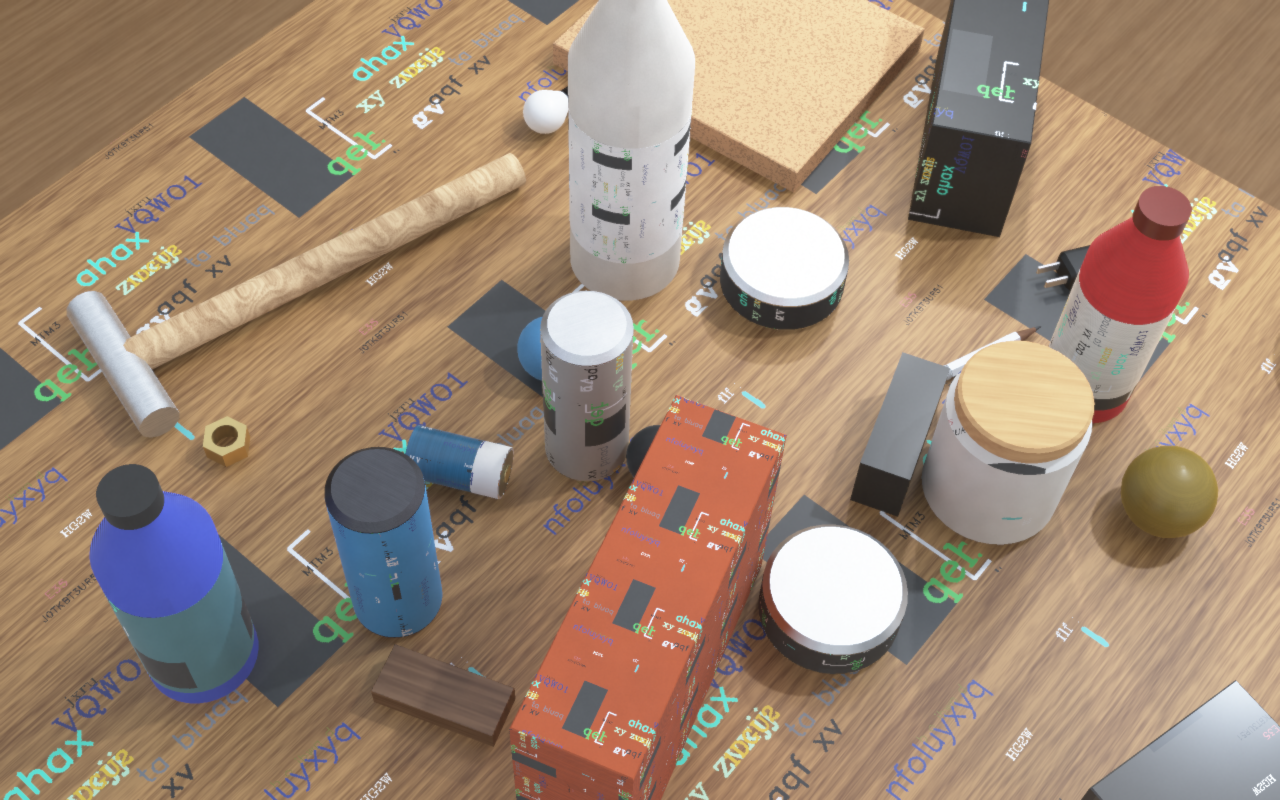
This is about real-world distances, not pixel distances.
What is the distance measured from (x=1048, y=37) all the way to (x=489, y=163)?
66.35 inches

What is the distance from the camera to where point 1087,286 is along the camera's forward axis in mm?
957

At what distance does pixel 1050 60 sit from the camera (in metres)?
2.538

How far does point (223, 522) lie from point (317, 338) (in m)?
0.147

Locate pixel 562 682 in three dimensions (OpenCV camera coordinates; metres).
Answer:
(-0.037, 0.136, 0.769)

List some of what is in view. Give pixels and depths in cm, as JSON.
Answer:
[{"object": "bottle", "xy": [171, 587], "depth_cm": 81.0}, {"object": "battery", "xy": [461, 461], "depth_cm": 97.6}]

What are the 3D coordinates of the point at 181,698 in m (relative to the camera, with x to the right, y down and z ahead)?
(-0.261, 0.170, 0.912)

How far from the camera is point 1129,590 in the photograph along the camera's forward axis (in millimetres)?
974

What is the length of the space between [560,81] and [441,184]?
13.3cm

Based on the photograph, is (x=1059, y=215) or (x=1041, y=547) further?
(x=1059, y=215)

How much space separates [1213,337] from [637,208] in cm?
40.5

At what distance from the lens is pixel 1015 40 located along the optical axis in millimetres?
1100

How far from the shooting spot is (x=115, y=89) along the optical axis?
8.023 ft

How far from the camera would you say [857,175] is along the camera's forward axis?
3.794ft

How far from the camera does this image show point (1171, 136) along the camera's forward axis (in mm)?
2453

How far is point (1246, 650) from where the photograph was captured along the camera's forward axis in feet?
3.130

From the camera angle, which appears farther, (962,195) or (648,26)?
(962,195)

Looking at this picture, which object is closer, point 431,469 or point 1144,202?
point 1144,202
